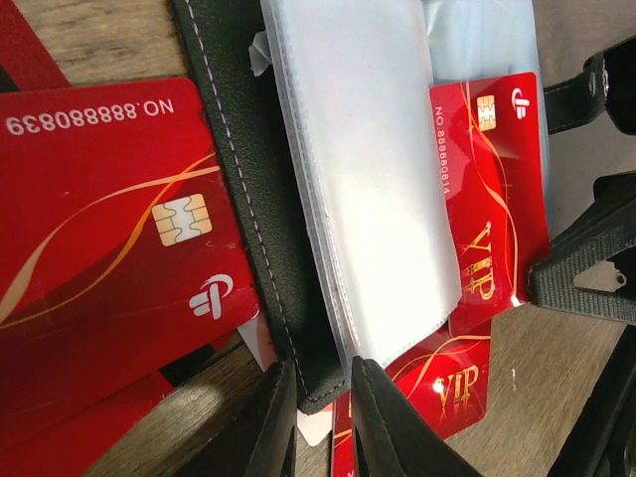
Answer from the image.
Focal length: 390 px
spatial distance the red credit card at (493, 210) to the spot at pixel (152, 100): 11.6 cm.
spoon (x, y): Not in view.
